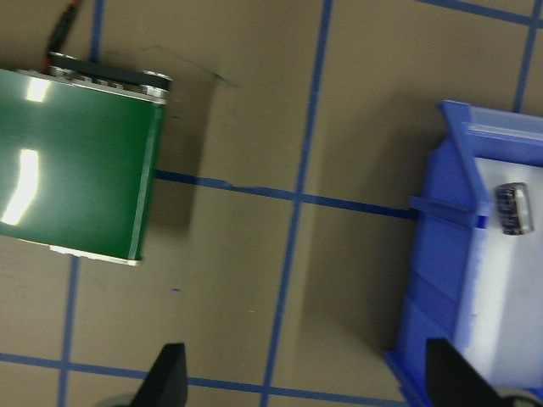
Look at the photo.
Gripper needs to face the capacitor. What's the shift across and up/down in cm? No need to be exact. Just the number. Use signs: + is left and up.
(-26, +3)
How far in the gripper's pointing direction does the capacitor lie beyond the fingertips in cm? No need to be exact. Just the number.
29
